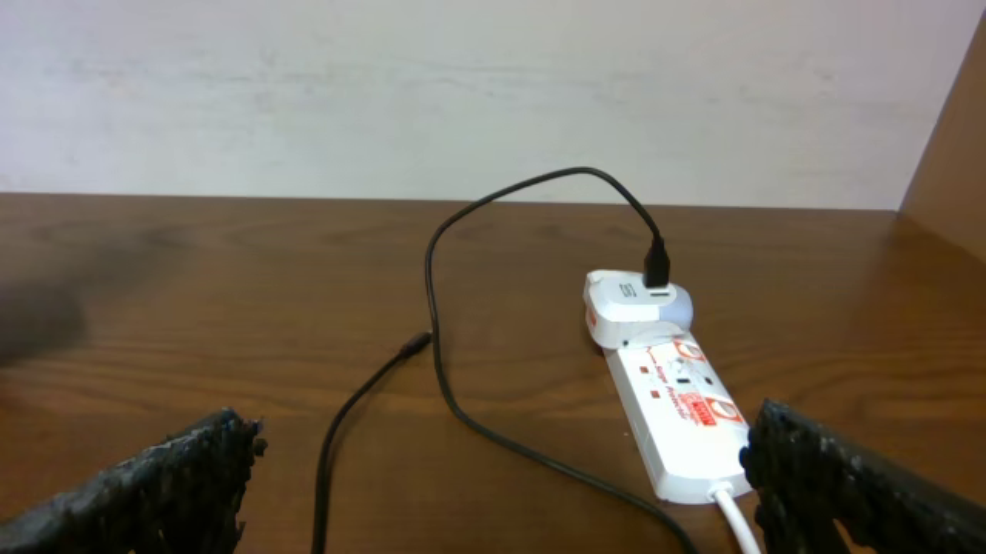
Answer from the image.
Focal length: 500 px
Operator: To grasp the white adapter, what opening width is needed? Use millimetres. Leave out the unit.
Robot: 61
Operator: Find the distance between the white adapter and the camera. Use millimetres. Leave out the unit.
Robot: 282
